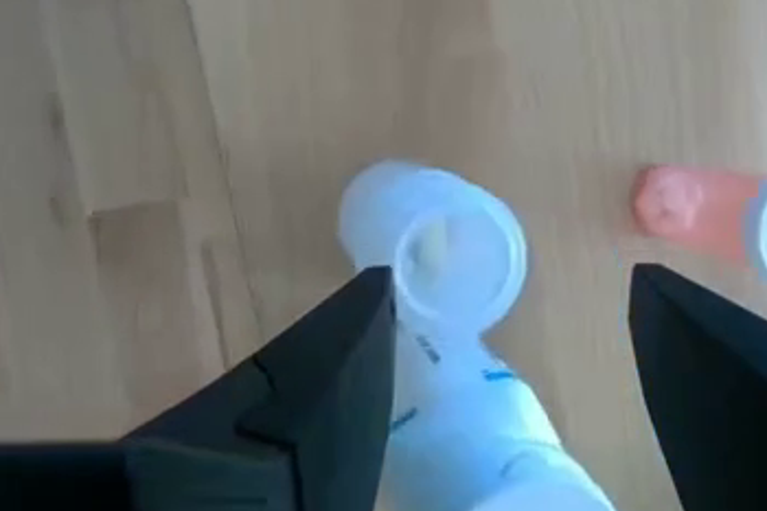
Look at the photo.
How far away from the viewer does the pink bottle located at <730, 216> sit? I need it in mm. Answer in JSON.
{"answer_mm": 175}
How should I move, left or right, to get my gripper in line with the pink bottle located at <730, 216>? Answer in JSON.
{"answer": "right"}
